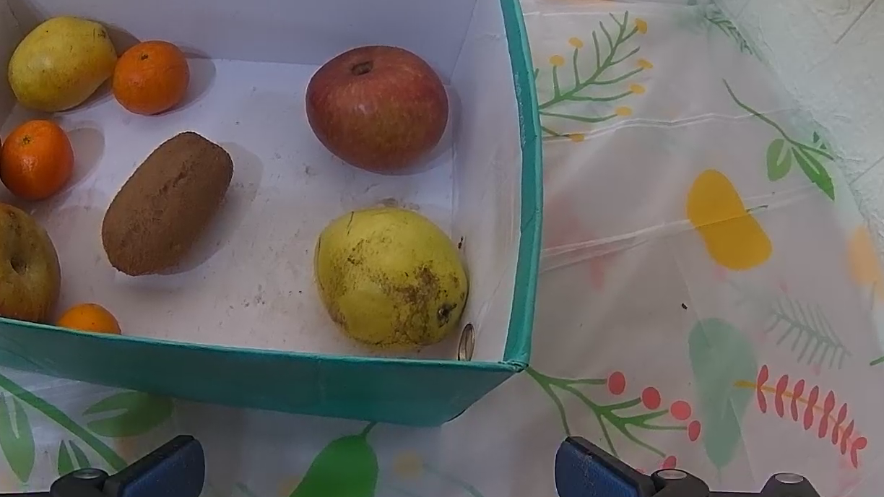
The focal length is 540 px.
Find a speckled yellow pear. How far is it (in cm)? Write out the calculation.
Position in the image: (391, 278)
Edge pixels: (317, 290), (465, 267)
Size in the image = √((465 - 317)² + (290 - 267)²) = 150 px
True size ≈ 5.9 cm
Depth = focal length × true size / size in the image = 540 × 5.9 / 150 = 21.2 cm
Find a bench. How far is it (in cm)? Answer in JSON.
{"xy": [695, 274], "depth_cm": 27.5}
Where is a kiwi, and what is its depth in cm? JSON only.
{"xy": [167, 204], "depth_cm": 22.0}
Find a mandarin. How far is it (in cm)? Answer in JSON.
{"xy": [35, 160], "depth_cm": 22.7}
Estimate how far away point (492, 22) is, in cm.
20.9
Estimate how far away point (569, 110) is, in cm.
30.2
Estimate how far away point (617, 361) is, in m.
0.253
